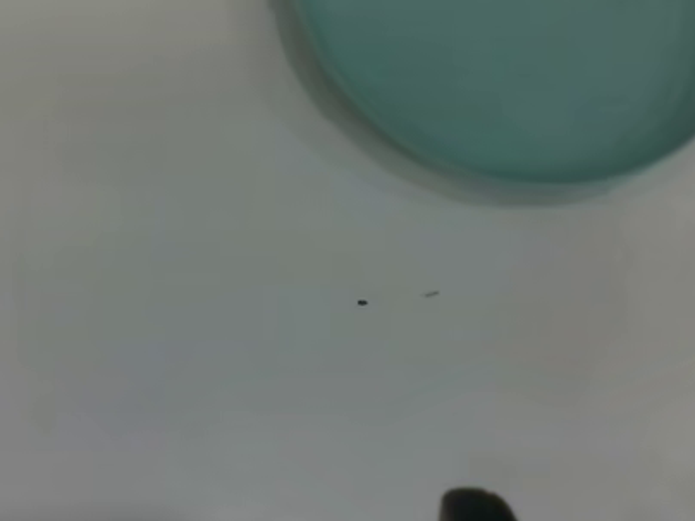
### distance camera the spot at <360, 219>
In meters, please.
0.416 meters

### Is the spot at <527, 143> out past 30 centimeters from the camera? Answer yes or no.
Yes

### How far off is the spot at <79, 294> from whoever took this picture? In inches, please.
15.2 inches

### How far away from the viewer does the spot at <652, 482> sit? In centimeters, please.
41.4 centimeters

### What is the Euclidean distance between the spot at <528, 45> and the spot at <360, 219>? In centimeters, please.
10.5 centimeters

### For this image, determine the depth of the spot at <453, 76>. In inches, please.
17.2 inches

